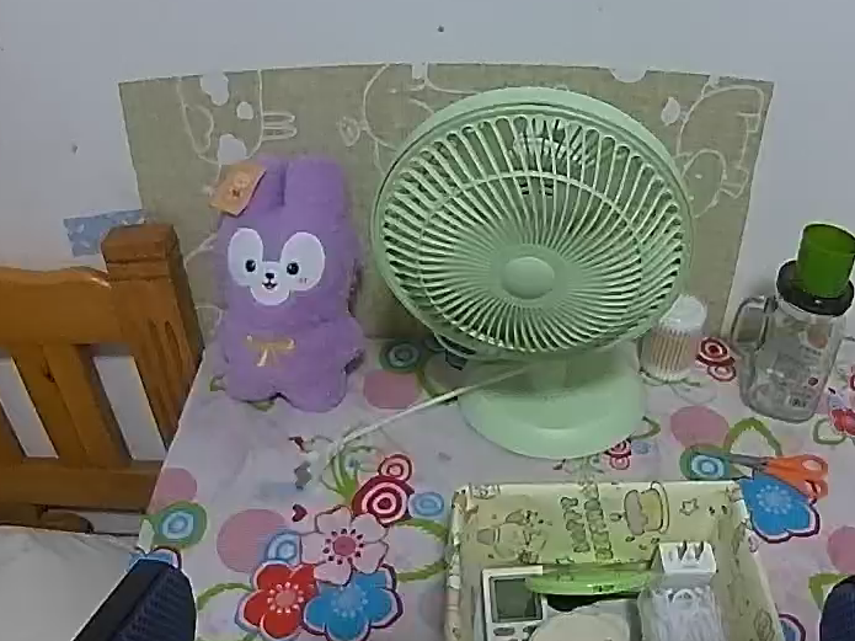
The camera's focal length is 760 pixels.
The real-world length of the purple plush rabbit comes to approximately 0.22 m.
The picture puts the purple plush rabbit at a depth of 0.65 m.
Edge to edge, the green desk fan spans 0.21 m.
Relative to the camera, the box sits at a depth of 0.51 m.
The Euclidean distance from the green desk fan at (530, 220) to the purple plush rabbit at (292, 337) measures 0.28 m.
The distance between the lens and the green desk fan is 0.46 m.
